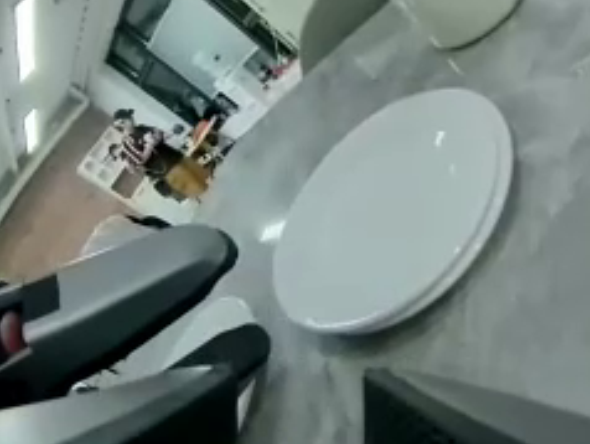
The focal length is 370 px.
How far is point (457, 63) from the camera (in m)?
0.238
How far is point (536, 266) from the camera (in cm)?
12.1
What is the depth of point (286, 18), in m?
3.067
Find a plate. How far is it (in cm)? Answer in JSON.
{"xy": [400, 209], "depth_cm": 18.9}
